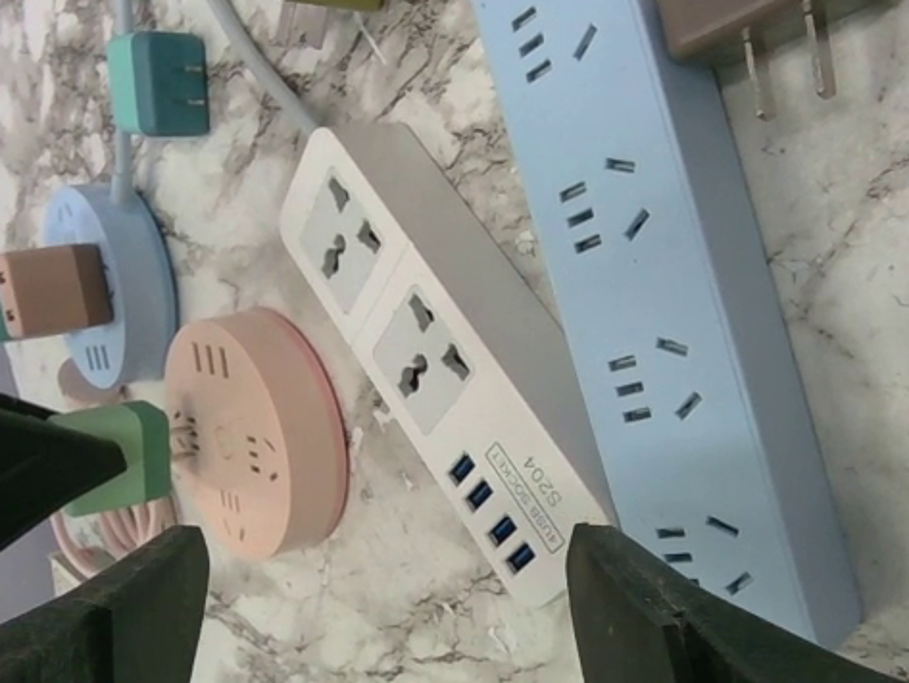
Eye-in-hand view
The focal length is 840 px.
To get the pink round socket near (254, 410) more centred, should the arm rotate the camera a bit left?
yes

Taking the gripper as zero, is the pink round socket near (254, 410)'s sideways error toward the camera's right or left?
left

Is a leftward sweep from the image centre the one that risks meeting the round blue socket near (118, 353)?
yes

